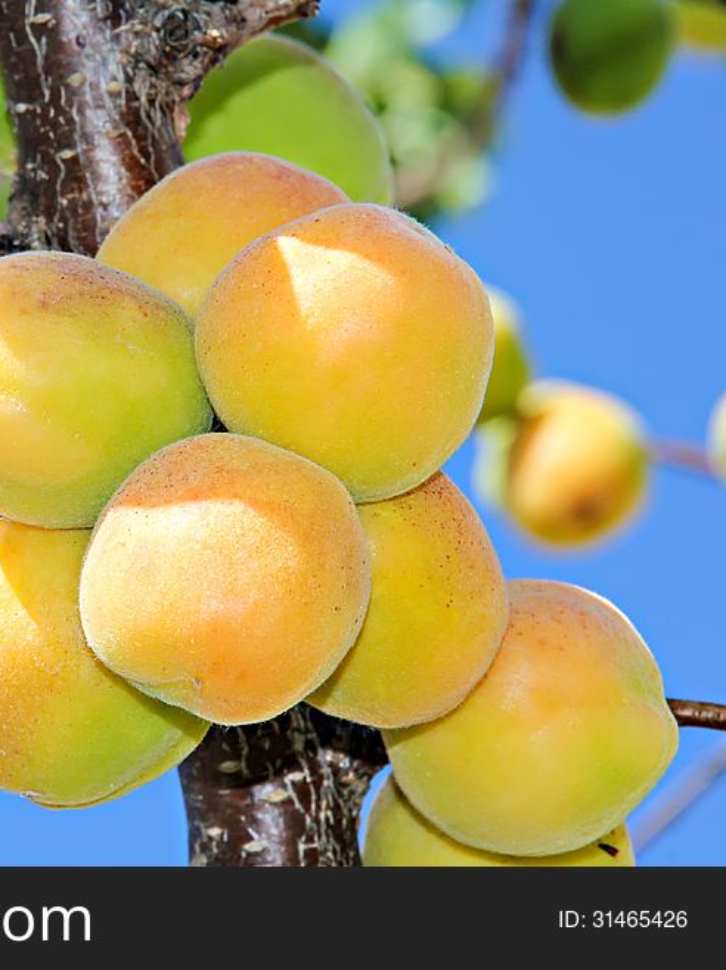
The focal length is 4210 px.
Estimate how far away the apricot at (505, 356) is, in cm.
170.6
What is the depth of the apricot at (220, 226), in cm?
60.7
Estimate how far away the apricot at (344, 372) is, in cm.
57.8
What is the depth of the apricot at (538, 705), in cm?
61.1
